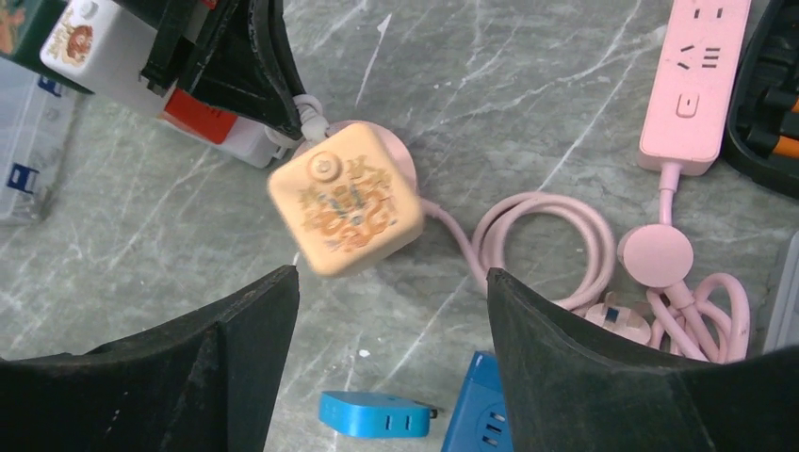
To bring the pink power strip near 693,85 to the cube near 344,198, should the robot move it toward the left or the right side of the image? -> left
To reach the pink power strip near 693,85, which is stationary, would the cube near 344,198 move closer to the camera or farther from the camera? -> farther
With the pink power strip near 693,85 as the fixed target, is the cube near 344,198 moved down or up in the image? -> up
